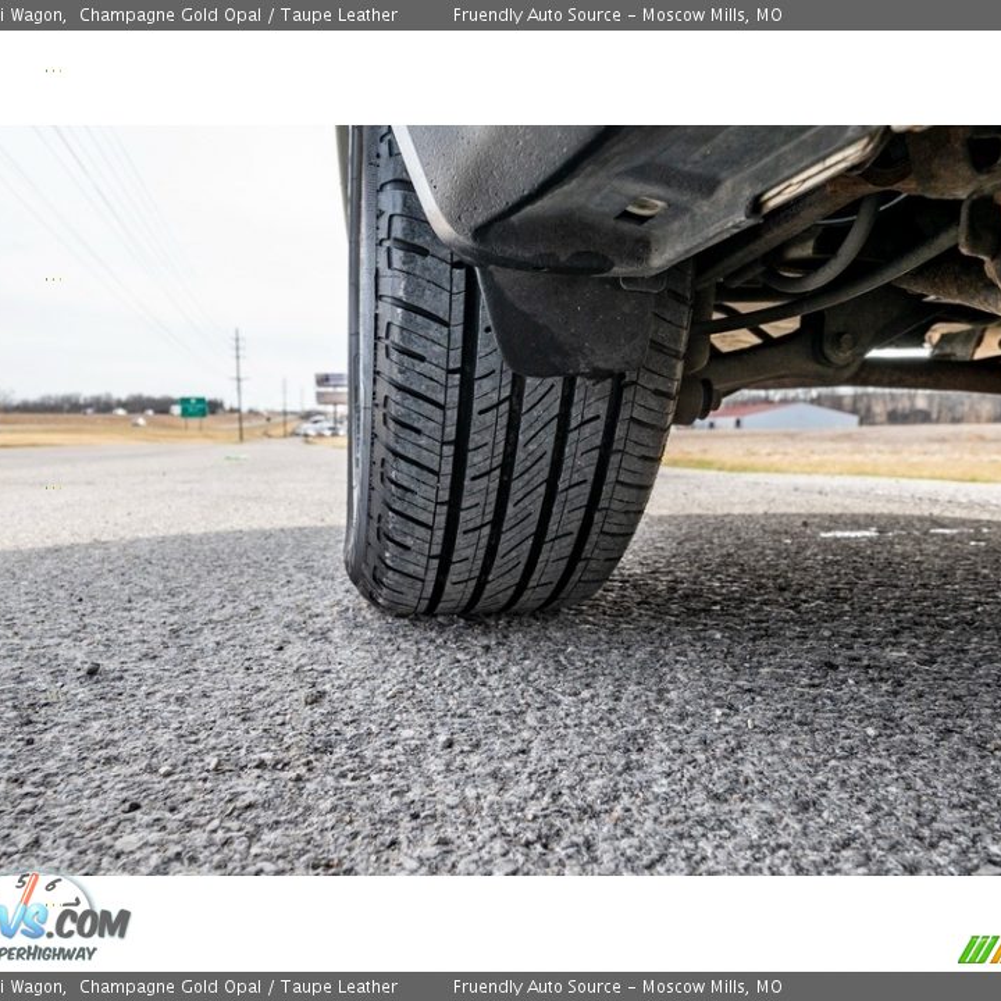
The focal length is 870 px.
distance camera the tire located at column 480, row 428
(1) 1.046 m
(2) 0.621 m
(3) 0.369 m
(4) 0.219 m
(2)

